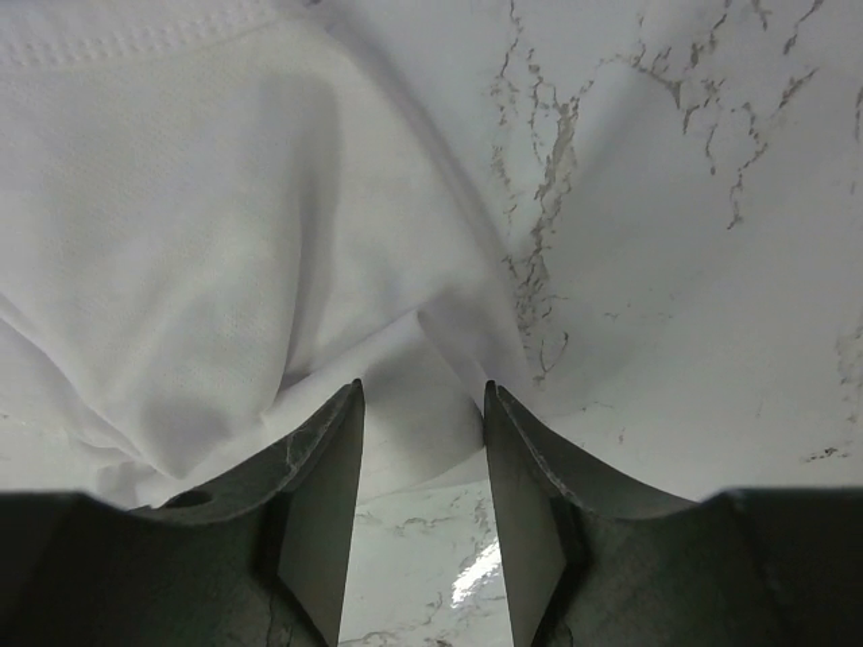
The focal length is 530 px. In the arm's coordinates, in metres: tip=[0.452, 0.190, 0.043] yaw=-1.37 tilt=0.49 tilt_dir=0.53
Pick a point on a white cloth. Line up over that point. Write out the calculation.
White cloth: at (237, 236)
Going straight down, the gripper lands at: (423, 395)
Error right in the picture ~ -0.051 m
Error up in the picture ~ 0.043 m
Picture right, in the arm's axes = (cos(yaw), sin(yaw)) = (cos(-1.37), sin(-1.37)) = (0.199, -0.980)
Picture up, in the arm's axes = (-sin(yaw), cos(yaw)) = (0.980, 0.199)
Move = error right * picture right + error up * picture up = -0.051 * (0.199, -0.980) + 0.043 * (0.980, 0.199) = (0.032, 0.059) m
Goal = tip + move = (0.452, 0.190) + (0.032, 0.059) = (0.484, 0.249) m
Distance to move = sqrt(0.032**2 + 0.059**2) = 0.067 m
Lined up already (within 0.02 m)? 0.067 >= 0.02, so no
